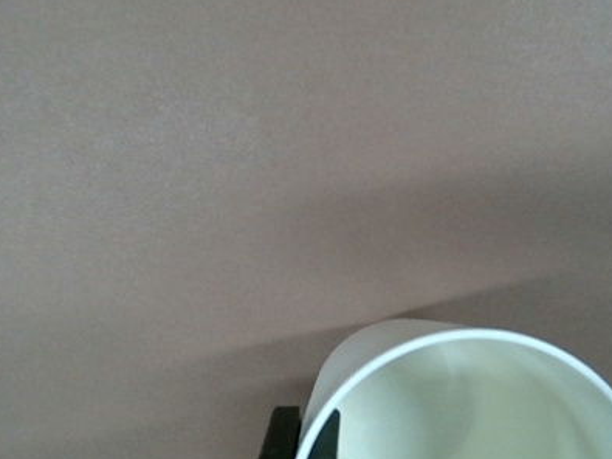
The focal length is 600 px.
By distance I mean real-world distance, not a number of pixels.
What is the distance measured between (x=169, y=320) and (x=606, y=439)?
139 millimetres

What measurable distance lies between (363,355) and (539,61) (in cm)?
12.2

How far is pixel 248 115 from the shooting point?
203 mm

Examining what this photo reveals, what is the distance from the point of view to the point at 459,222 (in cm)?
20.4

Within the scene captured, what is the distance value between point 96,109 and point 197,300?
0.072 metres

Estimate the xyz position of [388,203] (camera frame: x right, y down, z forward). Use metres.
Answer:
(0.028, -0.009, 0.204)

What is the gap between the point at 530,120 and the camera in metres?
0.200

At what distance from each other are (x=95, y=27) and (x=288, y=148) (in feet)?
0.245

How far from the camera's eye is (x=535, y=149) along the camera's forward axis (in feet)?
0.660

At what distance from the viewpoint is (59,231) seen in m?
0.208

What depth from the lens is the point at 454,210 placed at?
0.203 m

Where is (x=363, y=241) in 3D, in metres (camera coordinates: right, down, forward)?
(0.020, 0.004, 0.205)

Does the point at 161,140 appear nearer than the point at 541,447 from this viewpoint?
No

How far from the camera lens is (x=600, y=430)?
14.4 cm

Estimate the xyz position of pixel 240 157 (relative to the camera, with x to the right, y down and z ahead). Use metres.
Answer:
(-0.022, -0.024, 0.204)

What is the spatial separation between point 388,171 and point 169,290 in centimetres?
8.5

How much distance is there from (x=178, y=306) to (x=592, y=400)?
0.133 meters

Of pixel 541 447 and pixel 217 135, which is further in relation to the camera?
pixel 217 135

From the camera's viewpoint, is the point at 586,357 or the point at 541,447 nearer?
the point at 541,447

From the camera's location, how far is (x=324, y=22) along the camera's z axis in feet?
0.656

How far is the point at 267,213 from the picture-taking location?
0.674 feet
